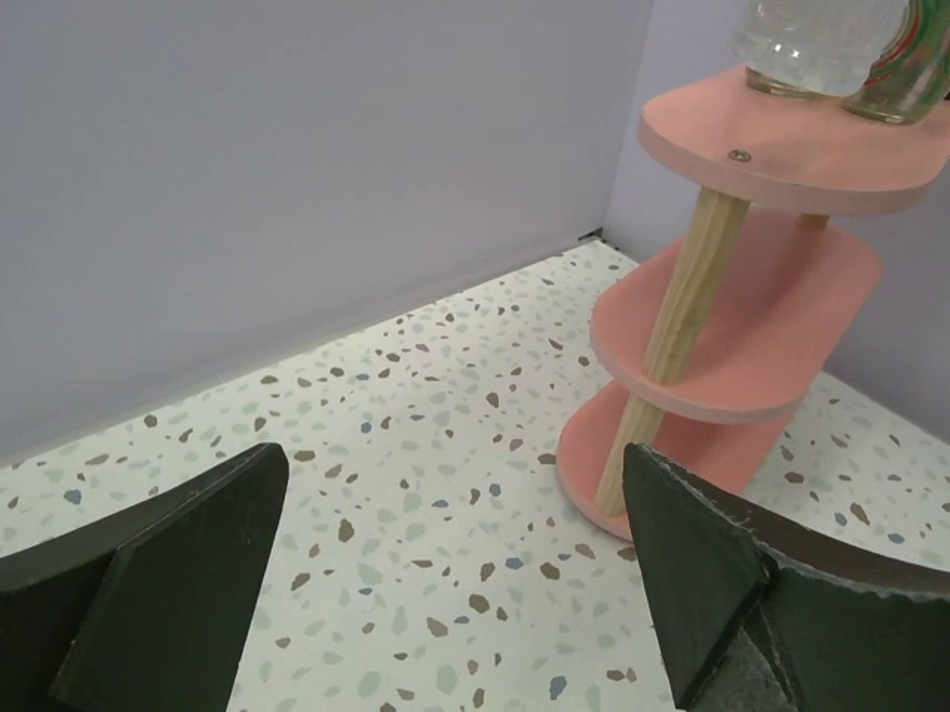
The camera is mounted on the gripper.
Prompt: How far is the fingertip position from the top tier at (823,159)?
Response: 12.2 in.

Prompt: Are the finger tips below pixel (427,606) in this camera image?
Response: No.

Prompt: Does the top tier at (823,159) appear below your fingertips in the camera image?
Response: No.

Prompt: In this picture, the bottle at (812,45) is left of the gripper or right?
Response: Right.

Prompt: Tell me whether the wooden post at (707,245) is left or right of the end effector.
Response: Right.

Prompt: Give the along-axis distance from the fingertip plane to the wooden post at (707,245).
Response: 8.0 in.

